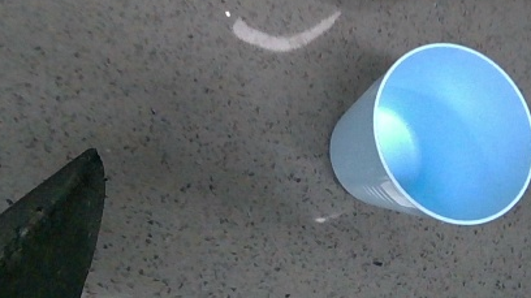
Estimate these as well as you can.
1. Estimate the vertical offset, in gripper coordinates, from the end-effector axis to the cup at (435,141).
down 10.3 cm
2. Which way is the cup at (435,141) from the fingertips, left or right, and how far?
right 8.2 cm
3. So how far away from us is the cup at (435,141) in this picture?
28.3 cm
